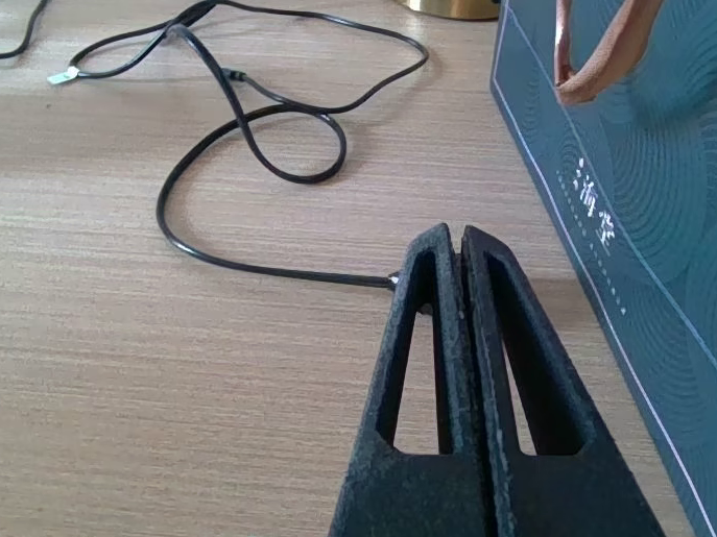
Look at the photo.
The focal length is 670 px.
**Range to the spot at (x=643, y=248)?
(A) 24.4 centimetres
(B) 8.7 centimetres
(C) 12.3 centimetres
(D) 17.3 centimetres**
(A)

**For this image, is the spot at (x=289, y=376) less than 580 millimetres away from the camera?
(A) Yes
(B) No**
(A)

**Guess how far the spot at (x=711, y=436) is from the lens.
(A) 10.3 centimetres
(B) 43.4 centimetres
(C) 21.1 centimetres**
(C)

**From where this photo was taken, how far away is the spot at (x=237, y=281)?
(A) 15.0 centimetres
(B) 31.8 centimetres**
(B)

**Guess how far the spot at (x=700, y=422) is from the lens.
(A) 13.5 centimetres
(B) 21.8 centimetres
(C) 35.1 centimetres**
(B)

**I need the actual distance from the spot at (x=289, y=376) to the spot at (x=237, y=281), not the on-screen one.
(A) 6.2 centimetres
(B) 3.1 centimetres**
(A)

